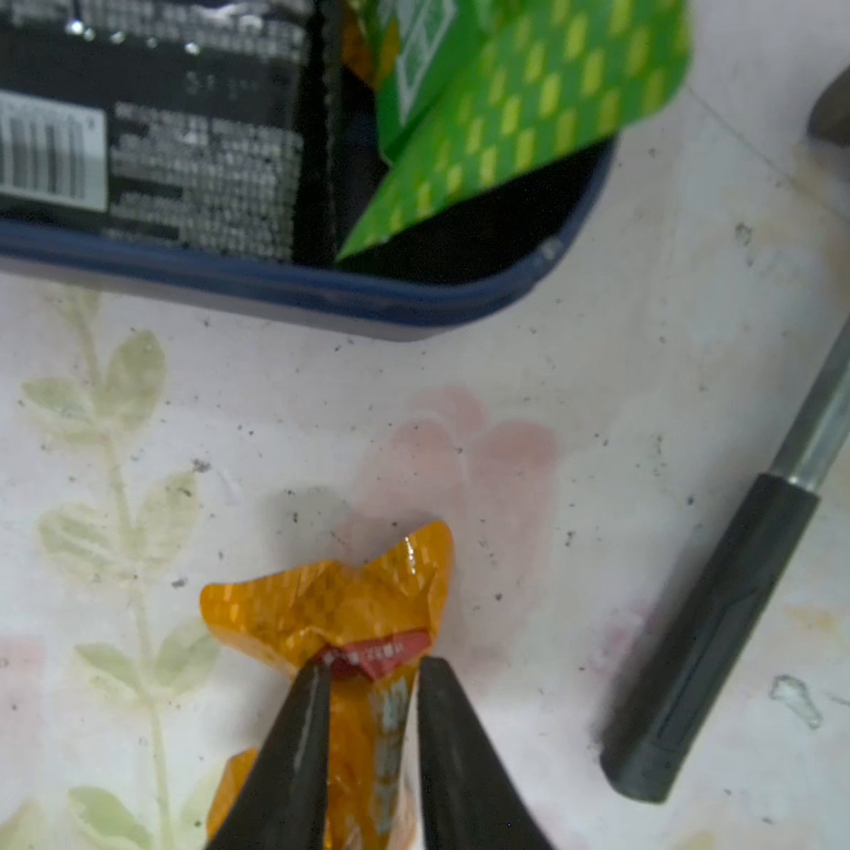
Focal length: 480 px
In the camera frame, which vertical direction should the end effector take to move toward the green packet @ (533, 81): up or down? Up
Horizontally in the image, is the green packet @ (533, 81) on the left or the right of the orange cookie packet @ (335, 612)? Right
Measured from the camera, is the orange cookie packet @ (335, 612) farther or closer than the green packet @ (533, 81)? Farther
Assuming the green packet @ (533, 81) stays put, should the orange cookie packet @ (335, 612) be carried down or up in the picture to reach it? Up
